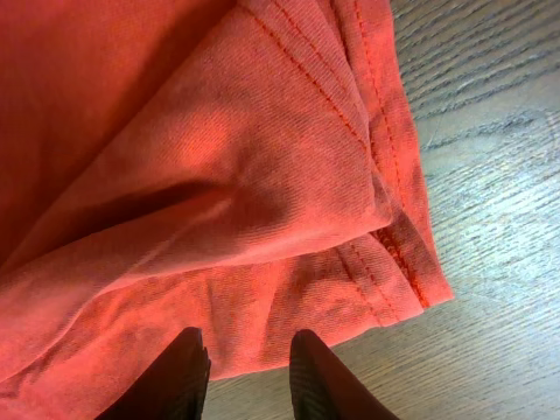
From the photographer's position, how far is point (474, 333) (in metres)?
0.16

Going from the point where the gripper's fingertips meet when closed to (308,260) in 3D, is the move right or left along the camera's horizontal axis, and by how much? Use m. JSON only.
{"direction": "right", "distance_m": 0.019}

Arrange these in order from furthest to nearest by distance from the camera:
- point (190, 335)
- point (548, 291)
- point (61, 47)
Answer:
point (548, 291)
point (61, 47)
point (190, 335)

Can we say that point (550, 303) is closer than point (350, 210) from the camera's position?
No

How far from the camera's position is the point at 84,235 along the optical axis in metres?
0.13

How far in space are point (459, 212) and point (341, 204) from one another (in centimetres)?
5.0

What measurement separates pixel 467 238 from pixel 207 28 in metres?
0.12

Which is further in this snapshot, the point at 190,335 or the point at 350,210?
the point at 350,210

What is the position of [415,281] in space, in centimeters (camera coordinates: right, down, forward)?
(4.8, 2.6, 14.1)

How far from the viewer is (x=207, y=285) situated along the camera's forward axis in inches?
5.50

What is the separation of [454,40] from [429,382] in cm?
13.8

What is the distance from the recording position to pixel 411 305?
142 mm

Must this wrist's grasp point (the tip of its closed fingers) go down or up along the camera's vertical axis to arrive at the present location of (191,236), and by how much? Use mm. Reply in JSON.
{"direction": "up", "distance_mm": 26}

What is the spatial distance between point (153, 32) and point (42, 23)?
0.03 metres

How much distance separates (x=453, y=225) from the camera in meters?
0.14

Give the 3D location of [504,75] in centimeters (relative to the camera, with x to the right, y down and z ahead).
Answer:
(7.0, -4.2, 12.4)

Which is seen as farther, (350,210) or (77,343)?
(77,343)

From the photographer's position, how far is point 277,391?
0.17 metres

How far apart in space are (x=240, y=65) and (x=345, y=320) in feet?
0.32

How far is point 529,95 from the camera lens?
12.8cm

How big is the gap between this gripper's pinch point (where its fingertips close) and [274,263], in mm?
46

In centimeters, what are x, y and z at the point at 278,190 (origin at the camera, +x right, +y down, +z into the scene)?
(-0.1, -0.6, 11.8)

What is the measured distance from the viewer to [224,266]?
13.7 centimetres

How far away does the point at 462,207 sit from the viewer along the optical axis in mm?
141

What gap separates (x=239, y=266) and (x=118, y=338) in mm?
58

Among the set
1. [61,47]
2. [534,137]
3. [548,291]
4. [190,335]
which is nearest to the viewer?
[190,335]

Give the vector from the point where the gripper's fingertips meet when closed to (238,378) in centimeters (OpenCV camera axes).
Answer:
(-0.9, 3.9, 6.8)
